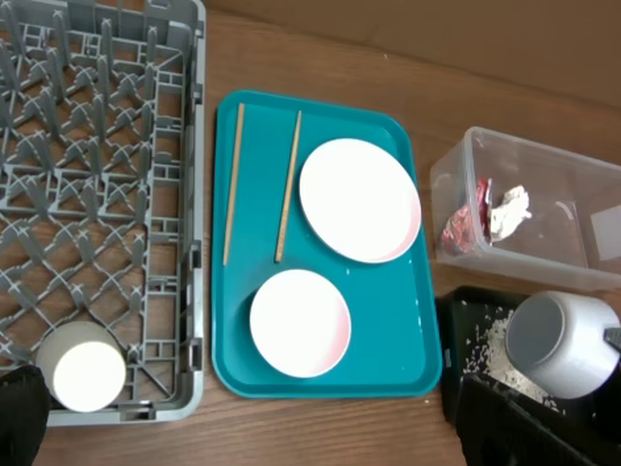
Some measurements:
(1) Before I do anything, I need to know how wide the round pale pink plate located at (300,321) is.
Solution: 120 mm.
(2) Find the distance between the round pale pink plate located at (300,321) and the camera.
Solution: 507 mm.
